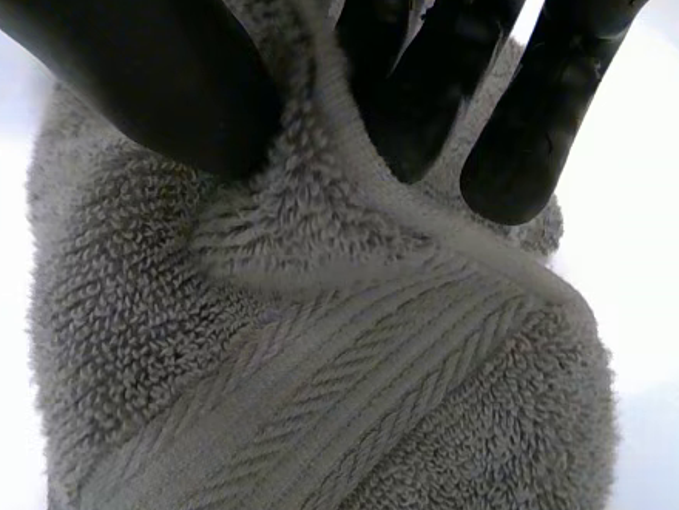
The camera is separated from the spot at (570, 209) by 30.9 cm.
Along the camera's viewing axis, the spot at (158, 413) is 9.9 cm out.
The camera is separated from the spot at (625, 354) by 25.1 cm.
